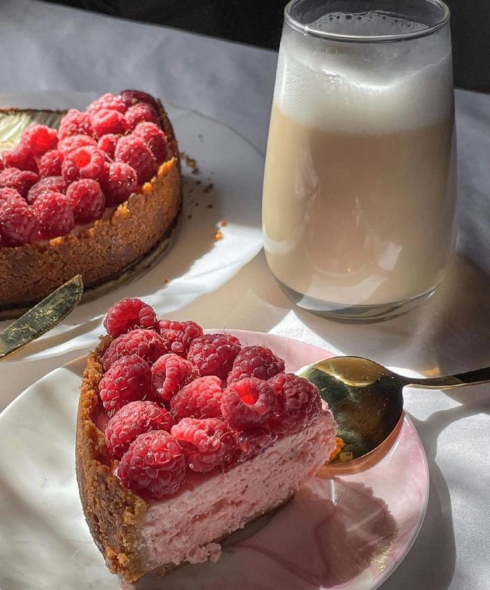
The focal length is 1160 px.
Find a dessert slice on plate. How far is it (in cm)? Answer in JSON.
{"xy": [188, 439], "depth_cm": 38.9}
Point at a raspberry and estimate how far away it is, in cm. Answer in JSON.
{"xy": [153, 465], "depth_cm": 38.0}
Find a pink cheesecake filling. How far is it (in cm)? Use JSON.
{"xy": [234, 497], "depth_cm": 41.3}
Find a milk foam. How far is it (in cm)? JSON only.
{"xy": [365, 76], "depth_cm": 43.9}
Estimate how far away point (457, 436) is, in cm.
45.9
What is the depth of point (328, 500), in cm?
42.0
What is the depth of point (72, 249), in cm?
52.0
